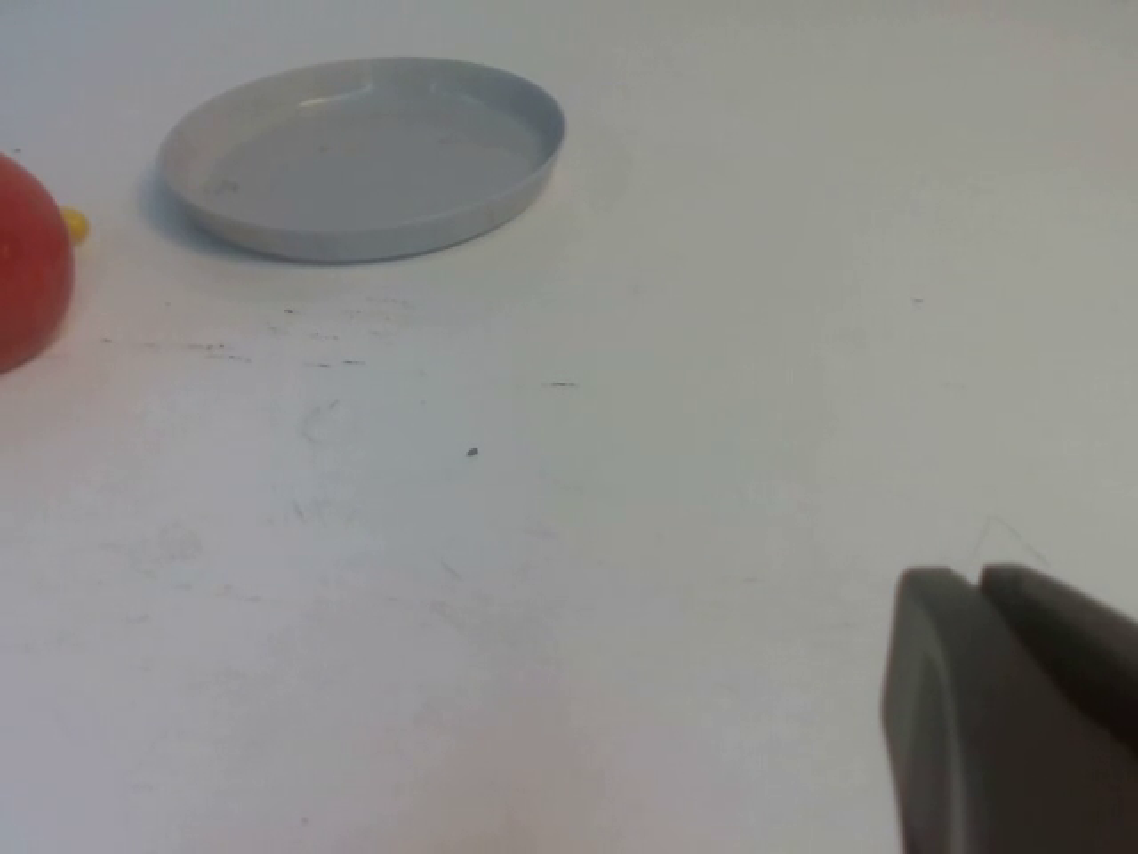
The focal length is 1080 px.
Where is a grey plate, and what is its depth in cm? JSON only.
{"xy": [365, 150], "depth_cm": 51.2}
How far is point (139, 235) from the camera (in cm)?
46.7
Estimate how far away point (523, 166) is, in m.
0.495
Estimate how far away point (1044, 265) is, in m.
0.420
